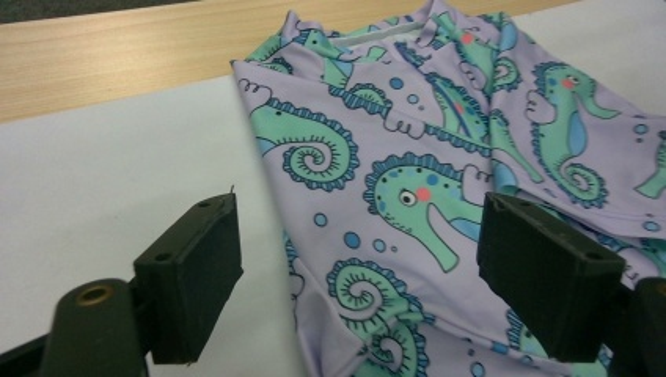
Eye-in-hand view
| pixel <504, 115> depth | 209 mm |
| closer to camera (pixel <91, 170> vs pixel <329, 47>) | pixel <91, 170> |
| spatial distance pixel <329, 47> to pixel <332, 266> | 130 mm |
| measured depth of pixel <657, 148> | 199 mm |
